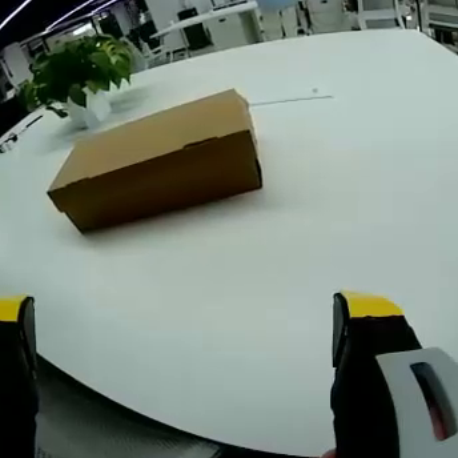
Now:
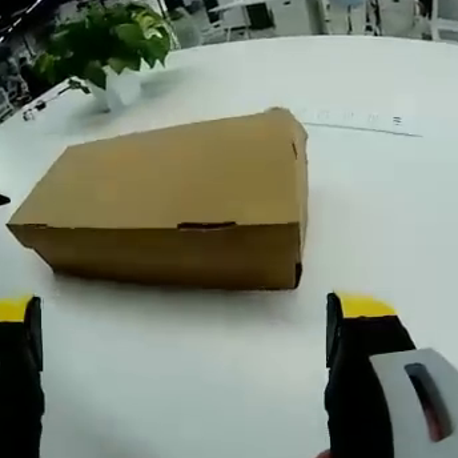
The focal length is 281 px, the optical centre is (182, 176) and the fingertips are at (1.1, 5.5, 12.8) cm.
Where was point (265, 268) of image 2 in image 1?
[235, 169]
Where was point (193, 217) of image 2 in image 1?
[191, 141]
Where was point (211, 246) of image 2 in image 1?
[196, 163]
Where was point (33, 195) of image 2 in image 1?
[64, 168]
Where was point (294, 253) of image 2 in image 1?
[254, 154]
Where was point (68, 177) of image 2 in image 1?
[87, 152]
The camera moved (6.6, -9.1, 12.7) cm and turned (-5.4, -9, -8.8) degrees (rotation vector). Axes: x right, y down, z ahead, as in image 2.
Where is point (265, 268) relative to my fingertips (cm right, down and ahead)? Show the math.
Match in image 1: (235, 169)
Lens distortion: small
Corrected for the turn = (235, 169) rotated by (5.4, 9, 8.8) degrees = (285, 154)
Disparity in y = 154 - 268 = -114 px
Pixels from centre = 154 - 176 = -22 px
Depth = (focal length · move down - pixels from centre · move ahead) / disparity = (281 · (-9.1) - (-22) · 12.7) / (-114) = (-2557.1 - (-279.4)) / (-114) = -2277.7 / (-114) = 20.0 cm
Right of the camera ≈ 6.4 cm
Down from the camera ≈ 7.0 cm
From the fingertips = (right, down, depth) - fingertips = (6.4, 7.0, 20.0) - (1.1, 5.5, 12.8) = (5.3, 1.5, 7.2) cm
Would closing now pinch that exact spot? no
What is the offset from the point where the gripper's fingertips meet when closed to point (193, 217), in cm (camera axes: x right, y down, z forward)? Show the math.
Match in image 1: (191, 141)
Lens distortion: small
Corrected for the turn = (191, 141) rotated by (5.4, 9, 8.8) degrees = (244, 118)
Disparity in y = 118 - 217 = -99 px
Pixels from centre = 118 - 176 = -58 px
Depth = (focal length · move down - pixels from centre · move ahead) / disparity = (281 · (-9.1) - (-58) · 12.7) / (-99) = (-2557.1 - (-736.6)) / (-99) = -1820.5 / (-99) = 18.4 cm
Right of the camera = (x - centre x) · depth / focal length = (193 - 182) · 18.4 / 281 = 0.7 cm
Down from the camera = (y - centre y) · depth / focal length = (217 - 176) · 18.4 / 281 = 2.7 cm
From the fingertips = (right, down, depth) - fingertips = (0.7, 2.7, 18.4) - (1.1, 5.5, 12.8) = (-0.4, -2.8, 5.6) cm
Would closing now pinch that exact spot? no
